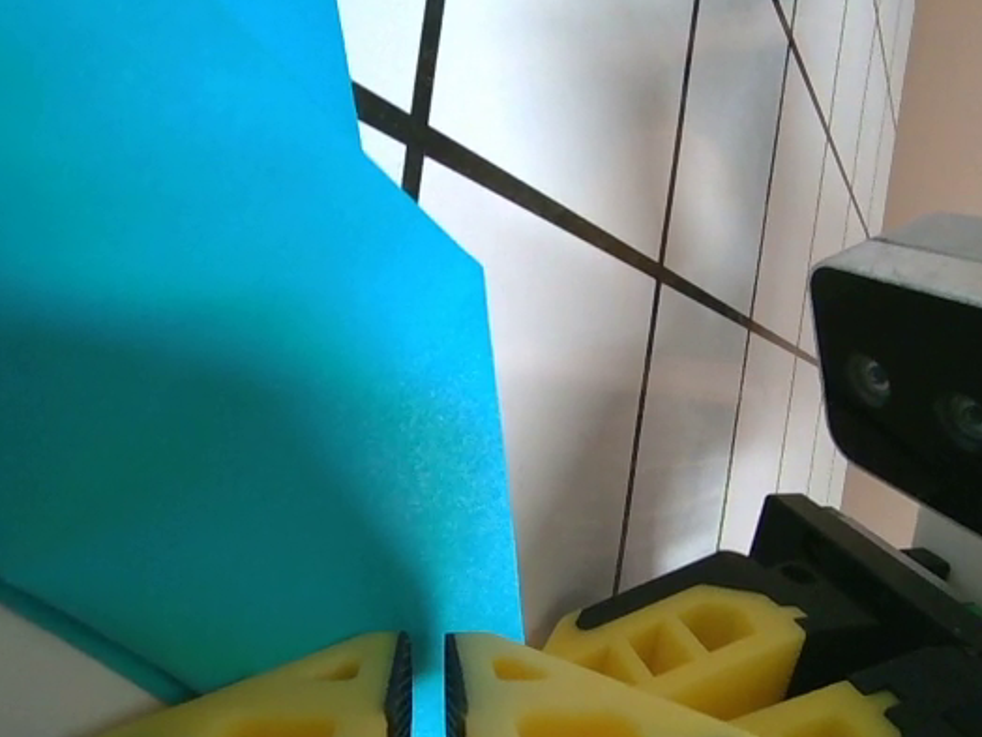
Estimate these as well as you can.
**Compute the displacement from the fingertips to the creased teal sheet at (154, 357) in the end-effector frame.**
Left 23 mm, up 48 mm, back 13 mm.

